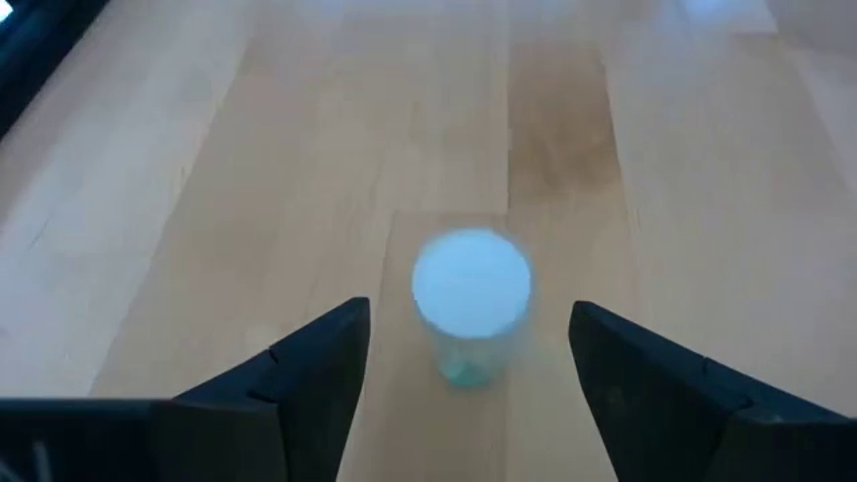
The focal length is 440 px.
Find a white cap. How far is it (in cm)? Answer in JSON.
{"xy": [472, 285], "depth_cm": 9.7}
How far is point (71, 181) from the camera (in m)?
0.195
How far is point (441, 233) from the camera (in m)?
0.174
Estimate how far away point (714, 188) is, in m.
0.179
